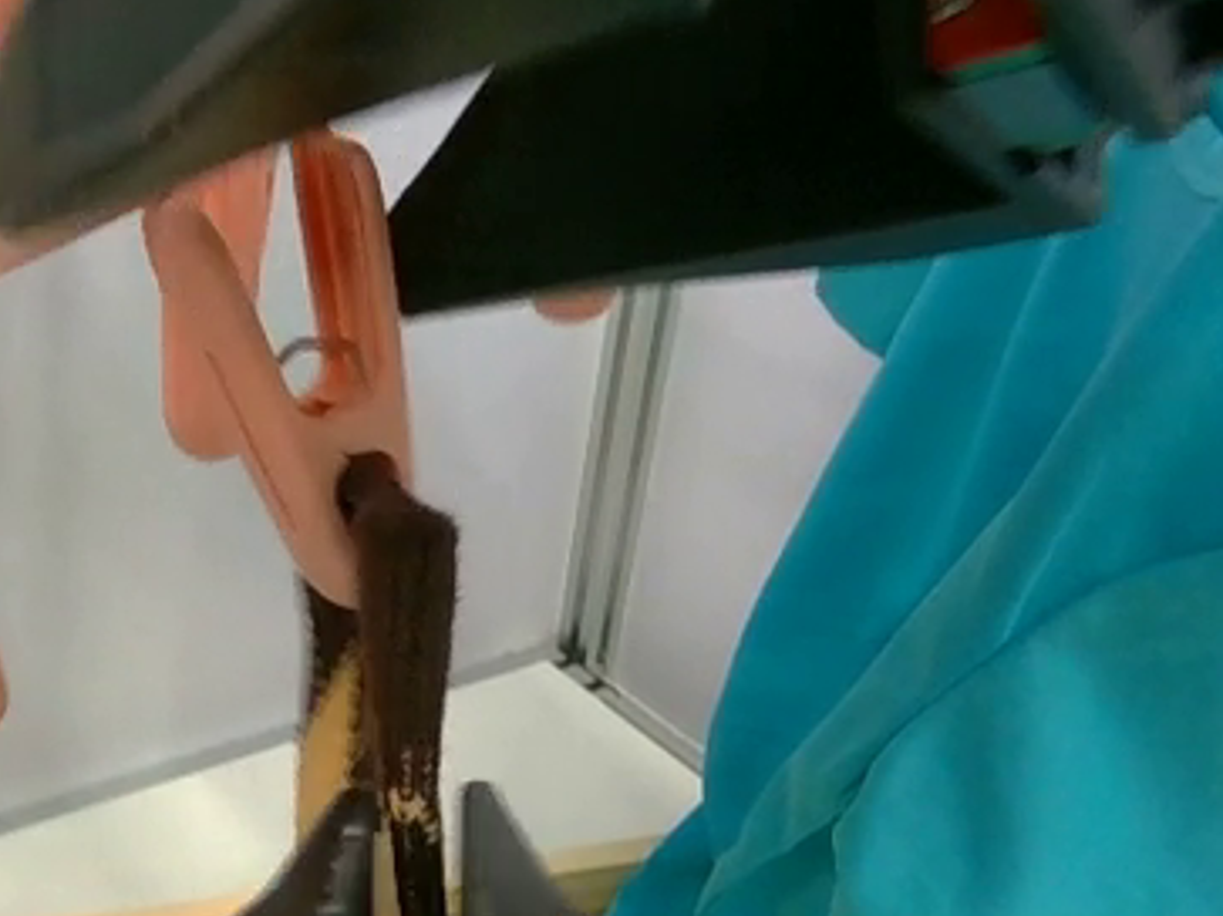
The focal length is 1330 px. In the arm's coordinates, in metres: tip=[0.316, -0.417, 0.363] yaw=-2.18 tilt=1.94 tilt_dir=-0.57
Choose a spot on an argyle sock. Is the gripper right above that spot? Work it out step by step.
Argyle sock: pixel (402, 594)
Going straight down, the gripper lands at: (405, 813)
Error right in the image ~ -0.002 m
Error up in the image ~ 0.013 m
Image right, in the arm's axes = (cos(yaw), sin(yaw)) = (cos(-2.18), sin(-2.18)) = (-0.572, -0.820)
Image up, in the arm's axes = (-sin(yaw), cos(yaw)) = (0.820, -0.572)
Move = error right * image right + error up * image up = -0.002 * (-0.572, -0.820) + 0.013 * (0.820, -0.572) = (0.012, -0.006) m
Goal = tip + move = (0.316, -0.417) + (0.012, -0.006) = (0.328, -0.423) m
Length of the move = sqrt(0.012**2 + (-0.006)**2) = 0.013 m
Lined up (within 0.02 m)? 0.013 < 0.02, so yes
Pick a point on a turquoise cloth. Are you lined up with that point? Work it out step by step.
Turquoise cloth: pixel (1110, 580)
Going straight down, the gripper lands at: (405, 813)
Error right in the image ~ 0.167 m
Error up in the image ~ 0.156 m
Image right, in the arm's axes = (cos(yaw), sin(yaw)) = (cos(-2.18), sin(-2.18)) = (-0.572, -0.820)
Image up, in the arm's axes = (-sin(yaw), cos(yaw)) = (0.820, -0.572)
Move = error right * image right + error up * image up = 0.167 * (-0.572, -0.820) + 0.156 * (0.820, -0.572) = (0.032, -0.226) m
Goal = tip + move = (0.316, -0.417) + (0.032, -0.226) = (0.348, -0.643) m
Length of the move = sqrt(0.032**2 + (-0.226)**2) = 0.228 m
Lined up (within 0.02 m)? 0.228 >= 0.02, so no
